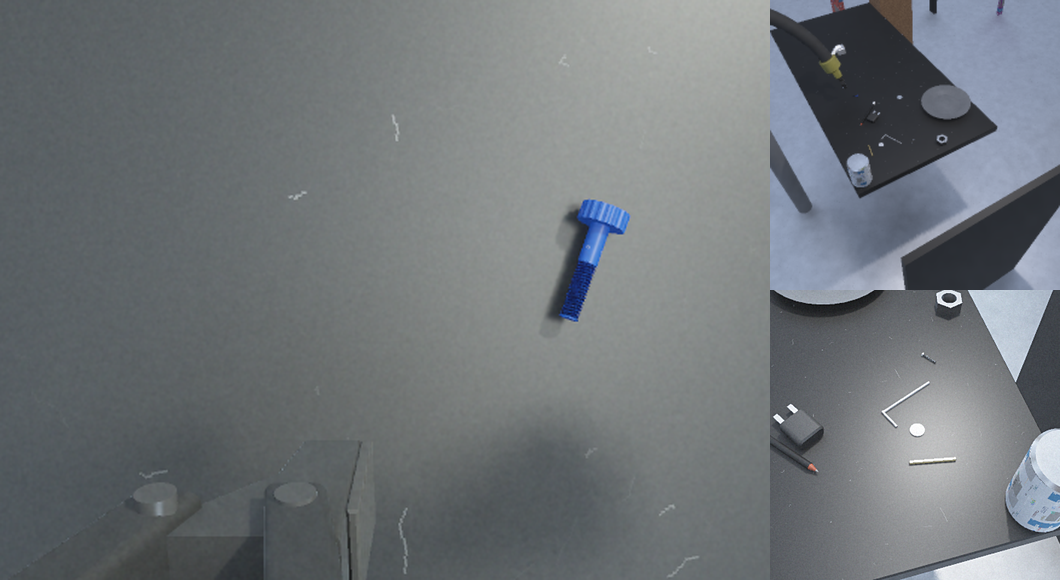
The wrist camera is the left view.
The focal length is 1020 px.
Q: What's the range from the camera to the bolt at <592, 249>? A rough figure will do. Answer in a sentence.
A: Measured from the camera, the bolt at <592, 249> is 20 centimeters away.
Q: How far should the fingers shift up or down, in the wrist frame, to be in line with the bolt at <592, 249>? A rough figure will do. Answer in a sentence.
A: Seen from the wrist camera, the bolt at <592, 249> sits off the gripper axis vertically, at 1 centimeter up.
